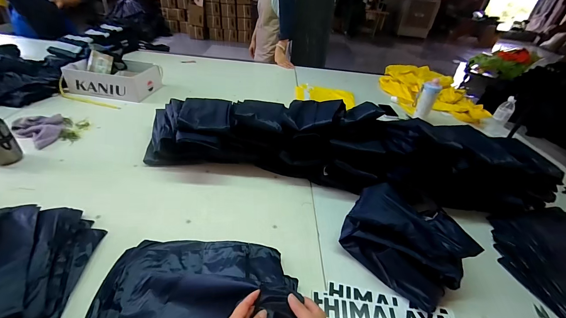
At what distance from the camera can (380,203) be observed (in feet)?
2.24

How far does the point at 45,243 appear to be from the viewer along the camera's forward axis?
55.4 centimetres

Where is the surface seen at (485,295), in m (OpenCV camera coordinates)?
(0.490, 0.330, 0.625)

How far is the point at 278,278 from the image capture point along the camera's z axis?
0.58m

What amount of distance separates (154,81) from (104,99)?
0.24m

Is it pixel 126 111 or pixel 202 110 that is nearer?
pixel 202 110

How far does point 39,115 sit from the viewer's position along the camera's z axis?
3.336ft

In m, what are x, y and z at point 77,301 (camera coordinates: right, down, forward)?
(-0.413, 0.287, 0.530)

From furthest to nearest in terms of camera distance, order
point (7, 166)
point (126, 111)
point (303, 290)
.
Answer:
1. point (126, 111)
2. point (7, 166)
3. point (303, 290)

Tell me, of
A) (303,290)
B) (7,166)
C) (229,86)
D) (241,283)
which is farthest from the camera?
(229,86)

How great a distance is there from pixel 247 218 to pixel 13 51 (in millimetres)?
1862

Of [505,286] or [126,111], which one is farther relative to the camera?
[126,111]

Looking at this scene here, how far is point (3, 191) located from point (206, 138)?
0.57 metres

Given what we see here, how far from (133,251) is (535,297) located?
3.216 feet

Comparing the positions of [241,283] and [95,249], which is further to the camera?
[95,249]

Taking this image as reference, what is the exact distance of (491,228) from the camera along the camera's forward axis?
32.37 inches

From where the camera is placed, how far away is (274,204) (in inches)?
31.56

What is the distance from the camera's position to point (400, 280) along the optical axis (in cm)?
60.8

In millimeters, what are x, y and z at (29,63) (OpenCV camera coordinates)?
(-1302, -492, 1346)

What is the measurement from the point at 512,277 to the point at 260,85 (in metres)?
1.42

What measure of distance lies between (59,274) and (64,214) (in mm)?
154

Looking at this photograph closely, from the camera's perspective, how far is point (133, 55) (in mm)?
1837

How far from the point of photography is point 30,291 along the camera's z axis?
485mm
